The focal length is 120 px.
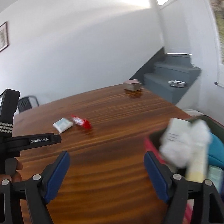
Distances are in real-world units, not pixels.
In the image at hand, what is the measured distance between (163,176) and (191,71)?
1400 mm

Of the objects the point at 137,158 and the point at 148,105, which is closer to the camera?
the point at 137,158

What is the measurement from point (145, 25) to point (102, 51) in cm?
89.2

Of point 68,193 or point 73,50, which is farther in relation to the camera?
point 73,50

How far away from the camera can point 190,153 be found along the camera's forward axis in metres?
0.133

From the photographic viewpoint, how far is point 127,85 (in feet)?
2.219

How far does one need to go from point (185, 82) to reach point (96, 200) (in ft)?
4.659

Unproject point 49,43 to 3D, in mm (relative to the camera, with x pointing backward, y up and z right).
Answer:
(-1511, 1112, -979)

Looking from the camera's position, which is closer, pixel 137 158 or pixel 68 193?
pixel 68 193

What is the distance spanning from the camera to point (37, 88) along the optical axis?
1.784 metres

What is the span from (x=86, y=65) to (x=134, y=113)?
5.291 ft

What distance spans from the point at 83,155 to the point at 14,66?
7.472 feet

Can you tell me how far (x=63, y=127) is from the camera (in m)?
0.389

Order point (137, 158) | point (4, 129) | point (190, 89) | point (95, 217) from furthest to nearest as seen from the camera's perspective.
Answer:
1. point (190, 89)
2. point (137, 158)
3. point (95, 217)
4. point (4, 129)

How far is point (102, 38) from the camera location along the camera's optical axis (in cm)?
162.6

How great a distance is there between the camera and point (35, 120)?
1.776 ft

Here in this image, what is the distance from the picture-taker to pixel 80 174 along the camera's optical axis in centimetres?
22.0

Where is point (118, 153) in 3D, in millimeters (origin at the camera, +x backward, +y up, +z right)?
(-262, -94, 16)

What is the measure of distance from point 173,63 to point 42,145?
202.3 cm

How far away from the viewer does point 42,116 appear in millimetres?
567

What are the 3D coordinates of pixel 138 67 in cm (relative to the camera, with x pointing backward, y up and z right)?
(-190.0, 74.3, 43.8)

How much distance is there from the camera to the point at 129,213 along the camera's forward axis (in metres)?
0.133

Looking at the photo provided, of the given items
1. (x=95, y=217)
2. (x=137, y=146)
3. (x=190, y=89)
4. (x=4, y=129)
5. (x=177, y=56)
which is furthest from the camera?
(x=177, y=56)
